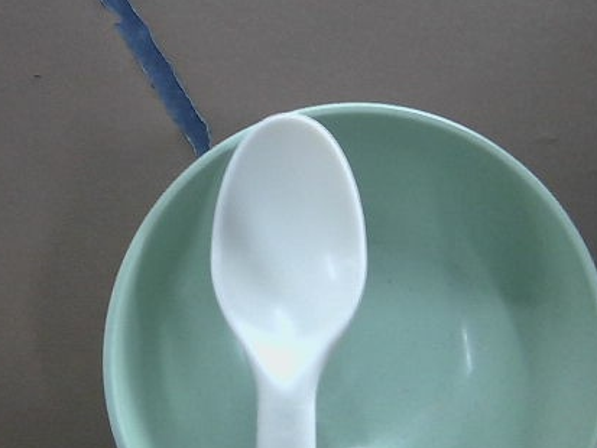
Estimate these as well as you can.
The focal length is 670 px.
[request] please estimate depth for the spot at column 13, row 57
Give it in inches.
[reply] 8.9 in.
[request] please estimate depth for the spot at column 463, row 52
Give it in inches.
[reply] 9.7 in.
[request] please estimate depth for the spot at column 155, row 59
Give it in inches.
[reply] 9.1 in.
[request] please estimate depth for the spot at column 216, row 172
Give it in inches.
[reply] 7.2 in.
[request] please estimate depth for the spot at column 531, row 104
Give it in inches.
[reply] 9.7 in.
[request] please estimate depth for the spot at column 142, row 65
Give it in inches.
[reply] 9.1 in.
